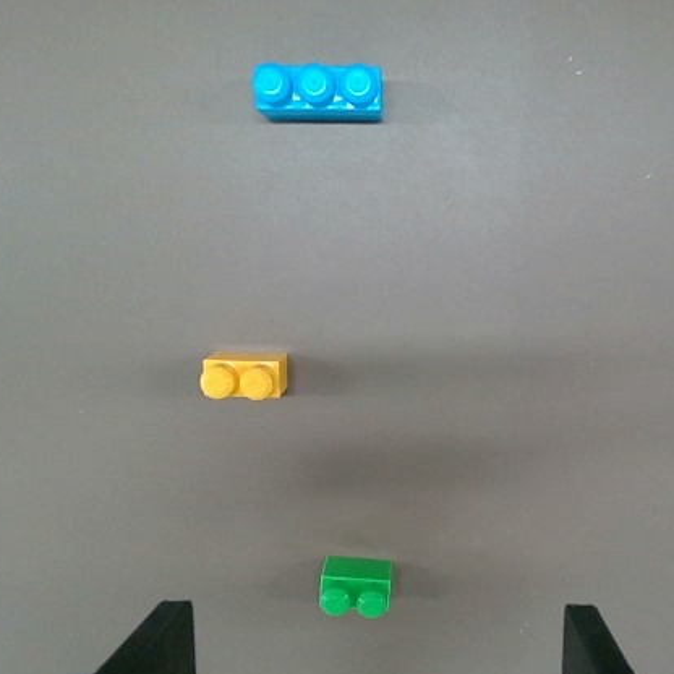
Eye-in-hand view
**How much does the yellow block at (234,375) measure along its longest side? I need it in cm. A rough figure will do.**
7 cm

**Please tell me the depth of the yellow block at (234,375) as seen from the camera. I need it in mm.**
503 mm

